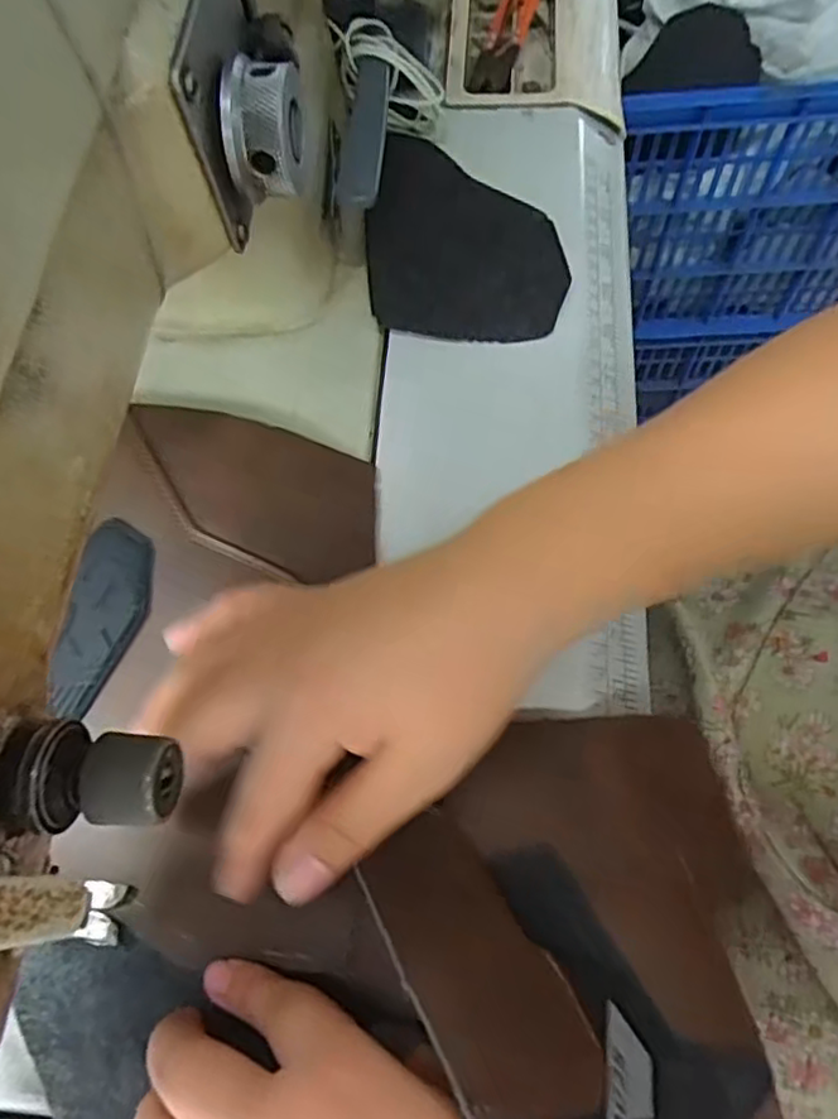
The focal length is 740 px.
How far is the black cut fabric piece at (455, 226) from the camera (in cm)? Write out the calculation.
Endpoints: (428, 139), (428, 337)
True size ≈ 10.0 cm
Size in the image = 337 - 139 = 198 px
Distance from the camera = focal length × true size / size in the image = 740 × 10.0 / 198 = 37.4 cm
